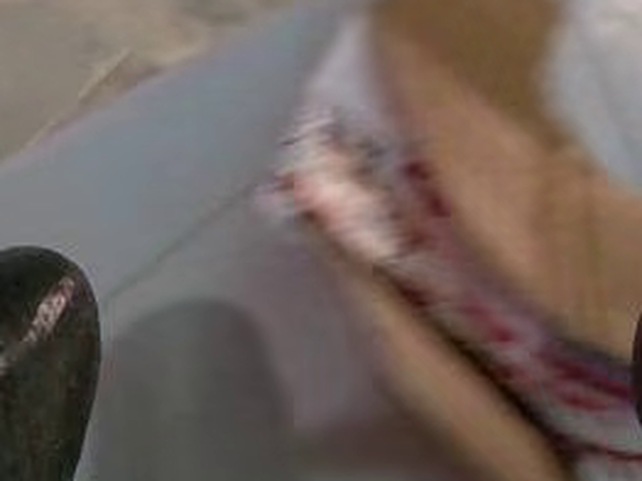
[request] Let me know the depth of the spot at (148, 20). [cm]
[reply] around 112.0 cm
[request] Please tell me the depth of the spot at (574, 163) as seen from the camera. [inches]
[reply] around 6.3 in
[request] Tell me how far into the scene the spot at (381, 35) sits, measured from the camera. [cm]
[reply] around 15.7 cm
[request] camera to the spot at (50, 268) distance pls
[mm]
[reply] around 95 mm
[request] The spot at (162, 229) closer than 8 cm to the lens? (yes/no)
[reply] no
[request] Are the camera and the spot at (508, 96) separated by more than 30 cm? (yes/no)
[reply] no
